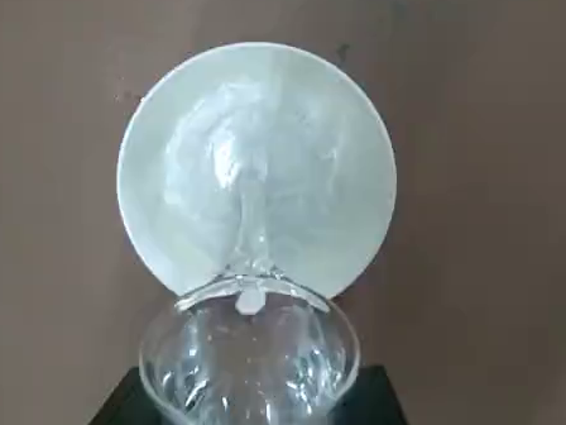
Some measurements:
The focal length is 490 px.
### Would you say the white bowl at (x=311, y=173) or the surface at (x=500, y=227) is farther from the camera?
surface at (x=500, y=227)

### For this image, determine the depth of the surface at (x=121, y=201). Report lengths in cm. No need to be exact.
21

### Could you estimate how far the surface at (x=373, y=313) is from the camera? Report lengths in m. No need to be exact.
0.27

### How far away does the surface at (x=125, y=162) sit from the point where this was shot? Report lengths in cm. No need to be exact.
20

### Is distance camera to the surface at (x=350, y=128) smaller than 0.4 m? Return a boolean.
True

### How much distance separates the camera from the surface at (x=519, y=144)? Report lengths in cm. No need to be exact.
26

